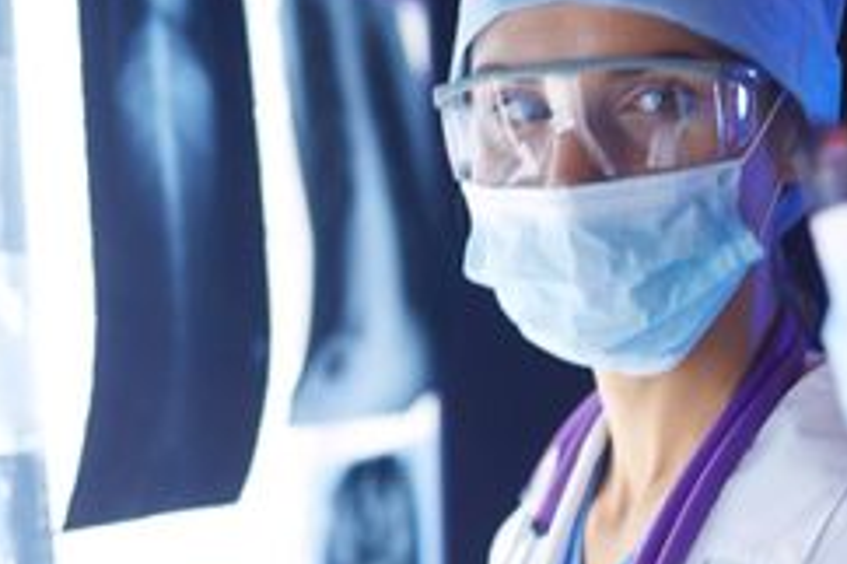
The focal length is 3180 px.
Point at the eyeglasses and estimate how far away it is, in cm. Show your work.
Position in the image: (600, 117)
Endpoints: (446, 131), (778, 99)
Apparent size = sqrt((778 - 446)^2 + (131 - 99)^2) = 334 px
Real size ≈ 16.6 cm
Depth = focal length * real size / apparent size = 3180 * 16.6 / 334 = 158.0 cm
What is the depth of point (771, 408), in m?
1.580
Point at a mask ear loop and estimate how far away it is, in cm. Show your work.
Position in the image: (775, 180)
Endpoints: (768, 250), (775, 99)
Apparent size = sqrt((775 - 768)^2 + (250 - 99)^2) = 151 px
Real size ≈ 7.6 cm
Depth = focal length * real size / apparent size = 3180 * 7.6 / 151 = 160.1 cm
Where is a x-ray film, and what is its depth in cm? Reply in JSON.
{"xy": [166, 211], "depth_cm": 187.2}
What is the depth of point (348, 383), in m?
2.095
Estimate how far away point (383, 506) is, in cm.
214.2
